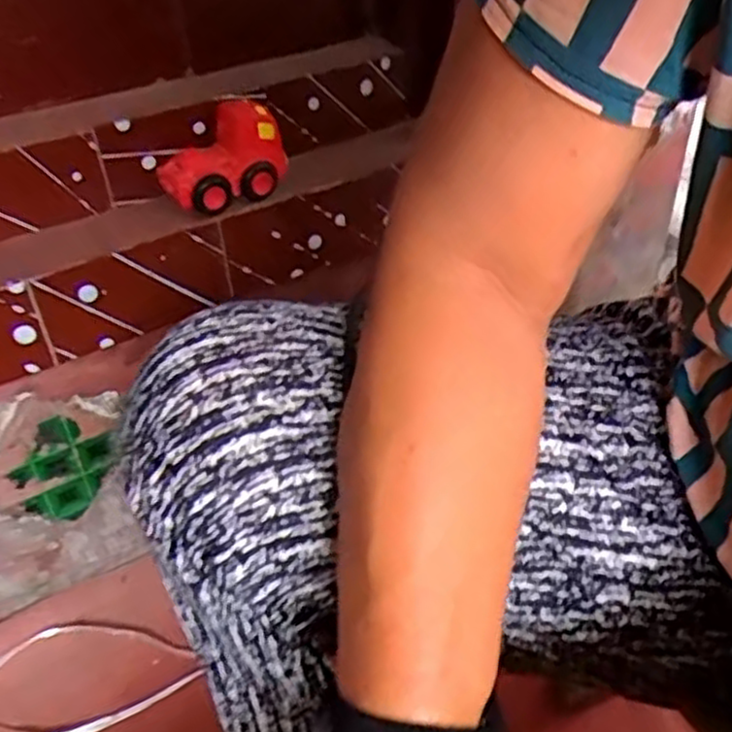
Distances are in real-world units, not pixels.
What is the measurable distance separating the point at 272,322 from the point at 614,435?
167 mm

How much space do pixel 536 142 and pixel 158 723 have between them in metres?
0.61

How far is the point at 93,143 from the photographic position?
1.849ft

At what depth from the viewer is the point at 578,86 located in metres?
0.23

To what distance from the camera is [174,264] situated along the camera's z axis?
588 millimetres

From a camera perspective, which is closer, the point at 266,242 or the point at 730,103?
the point at 730,103

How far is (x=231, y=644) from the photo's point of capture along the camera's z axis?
35.8 centimetres

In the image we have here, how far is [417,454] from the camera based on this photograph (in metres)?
0.27

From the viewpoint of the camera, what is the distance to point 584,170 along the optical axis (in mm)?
249

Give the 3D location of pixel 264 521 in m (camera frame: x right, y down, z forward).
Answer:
(-0.043, 0.066, 0.319)

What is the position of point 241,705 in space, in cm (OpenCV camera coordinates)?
(-6.9, 18.9, 41.7)

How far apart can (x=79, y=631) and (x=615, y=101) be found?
0.70m

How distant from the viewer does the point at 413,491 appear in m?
0.26

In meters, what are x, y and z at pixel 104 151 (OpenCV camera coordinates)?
(-0.200, -0.163, 0.572)

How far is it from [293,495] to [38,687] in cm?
51.8

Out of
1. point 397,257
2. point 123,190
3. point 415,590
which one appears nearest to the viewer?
point 415,590

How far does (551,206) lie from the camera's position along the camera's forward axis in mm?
259

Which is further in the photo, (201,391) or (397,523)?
(201,391)

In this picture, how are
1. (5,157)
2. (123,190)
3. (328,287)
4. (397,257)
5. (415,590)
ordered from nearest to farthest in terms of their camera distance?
(415,590) < (397,257) < (5,157) < (123,190) < (328,287)

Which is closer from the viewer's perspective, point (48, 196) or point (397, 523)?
point (397, 523)

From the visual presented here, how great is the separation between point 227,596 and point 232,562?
0.87 inches

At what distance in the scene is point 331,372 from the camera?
13.17 inches

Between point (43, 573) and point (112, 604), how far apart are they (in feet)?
0.24
